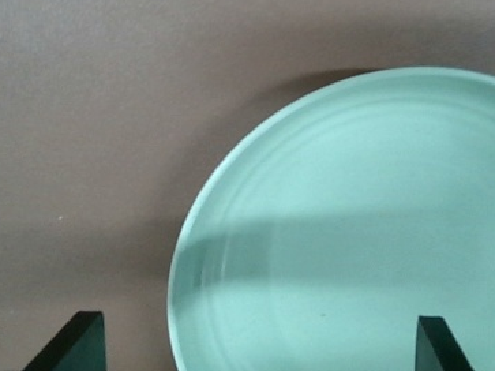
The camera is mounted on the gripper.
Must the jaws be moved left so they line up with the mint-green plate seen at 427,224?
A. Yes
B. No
B
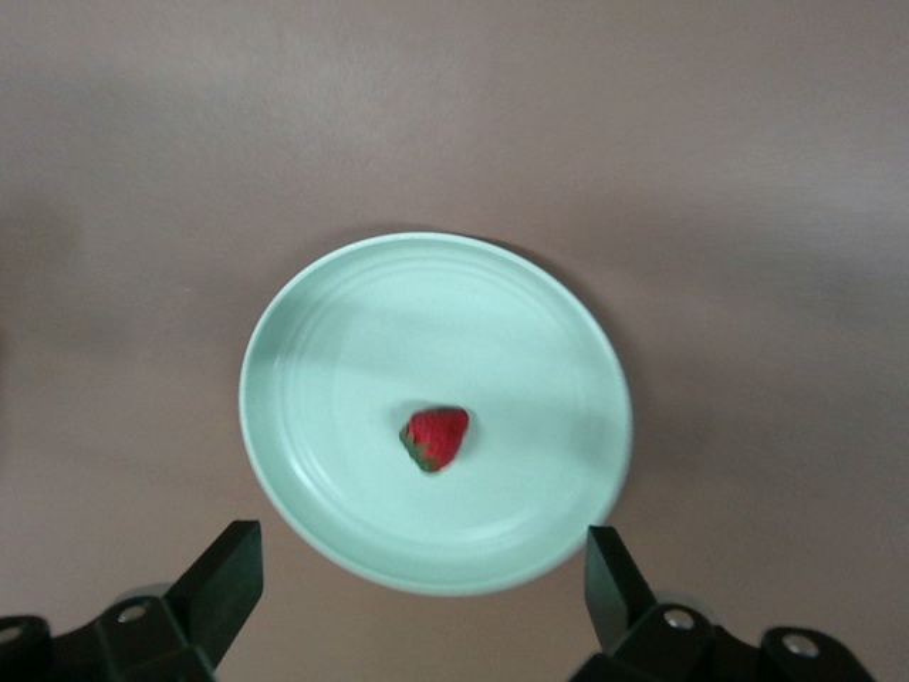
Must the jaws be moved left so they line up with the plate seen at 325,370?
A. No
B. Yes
B
